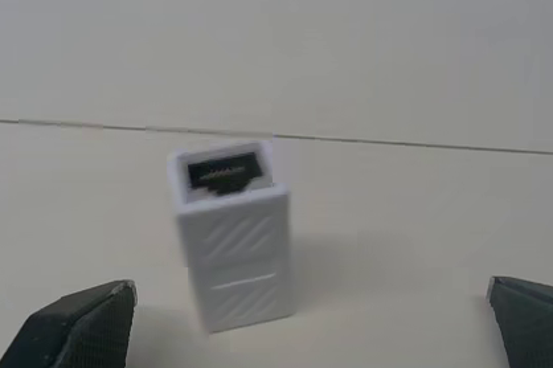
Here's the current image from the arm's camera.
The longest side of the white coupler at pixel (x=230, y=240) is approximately 39 millimeters.
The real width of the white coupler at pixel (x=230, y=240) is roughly 20 millimeters.
